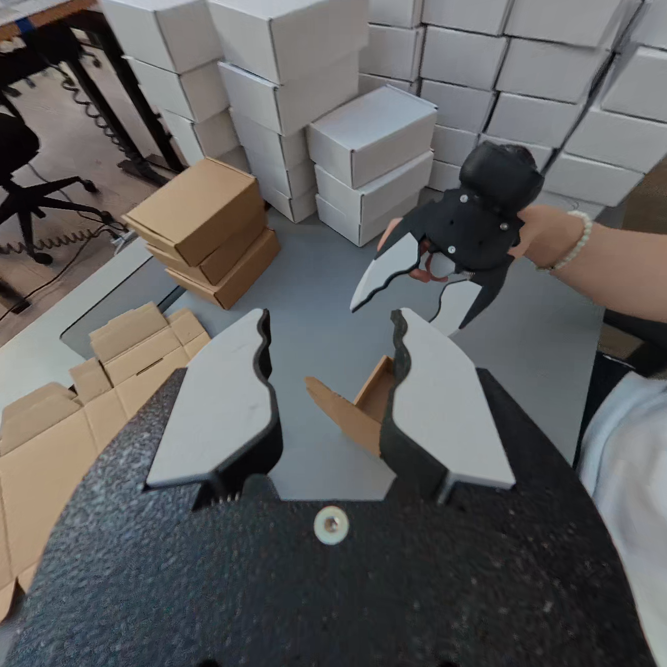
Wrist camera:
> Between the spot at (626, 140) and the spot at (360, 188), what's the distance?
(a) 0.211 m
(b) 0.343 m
b
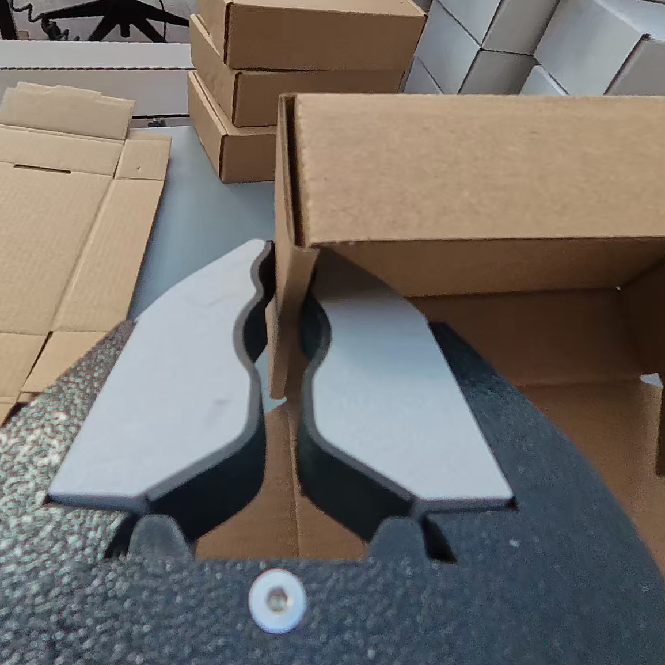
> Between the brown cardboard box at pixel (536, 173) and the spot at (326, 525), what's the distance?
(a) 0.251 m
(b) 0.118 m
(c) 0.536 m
b
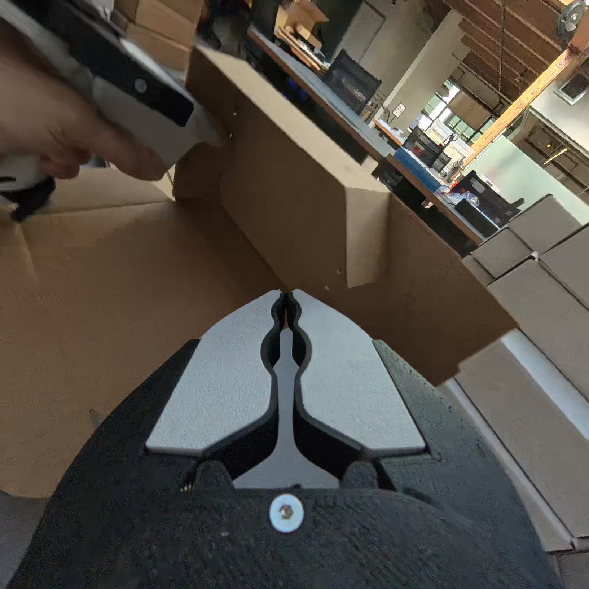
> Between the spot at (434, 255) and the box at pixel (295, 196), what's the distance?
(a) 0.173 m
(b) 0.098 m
b
